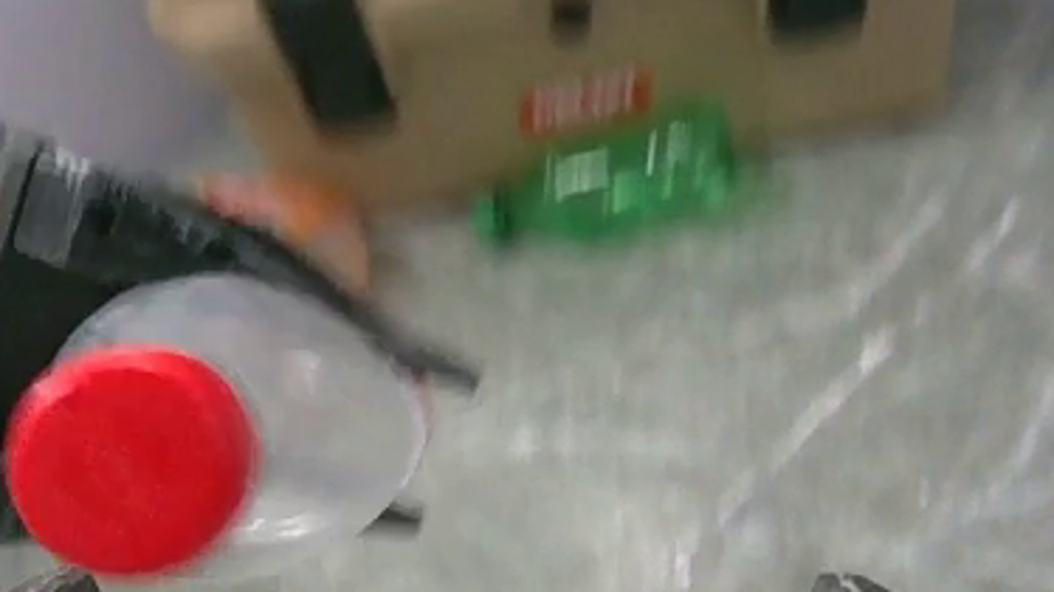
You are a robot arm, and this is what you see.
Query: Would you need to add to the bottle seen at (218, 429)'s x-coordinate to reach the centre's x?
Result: Yes
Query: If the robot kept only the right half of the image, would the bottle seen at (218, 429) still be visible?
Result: No
